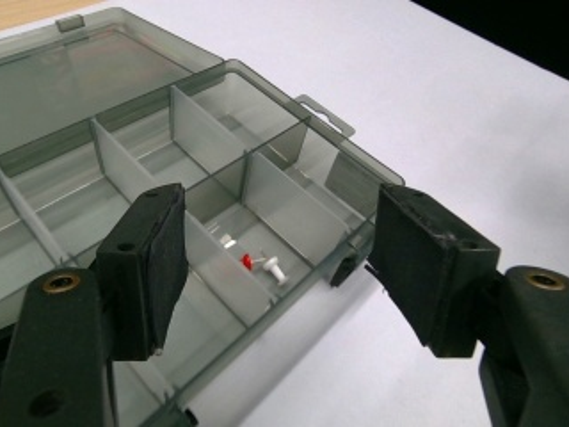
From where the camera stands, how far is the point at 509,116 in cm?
33.8

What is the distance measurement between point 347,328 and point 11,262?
0.537 ft

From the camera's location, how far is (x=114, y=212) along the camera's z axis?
0.656 feet

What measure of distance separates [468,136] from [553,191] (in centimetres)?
6.9

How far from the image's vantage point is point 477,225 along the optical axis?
9.89 inches

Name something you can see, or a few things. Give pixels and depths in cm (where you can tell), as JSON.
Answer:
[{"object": "red pin", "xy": [248, 262]}, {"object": "white pin", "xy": [276, 271], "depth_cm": 19.8}]

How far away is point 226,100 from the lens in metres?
0.26

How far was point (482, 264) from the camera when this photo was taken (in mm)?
76

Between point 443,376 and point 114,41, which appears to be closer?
point 443,376

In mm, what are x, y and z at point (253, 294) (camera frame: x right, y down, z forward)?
(-13, 33, 156)

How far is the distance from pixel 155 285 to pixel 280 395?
113mm

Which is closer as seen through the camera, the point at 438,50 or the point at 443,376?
the point at 443,376

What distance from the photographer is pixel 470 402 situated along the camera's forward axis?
181mm

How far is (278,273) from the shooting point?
0.649ft

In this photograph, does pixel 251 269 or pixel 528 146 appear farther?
pixel 528 146

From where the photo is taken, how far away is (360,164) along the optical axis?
0.21 meters

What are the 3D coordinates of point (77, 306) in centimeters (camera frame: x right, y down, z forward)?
(-3.5, 1.6, 6.3)
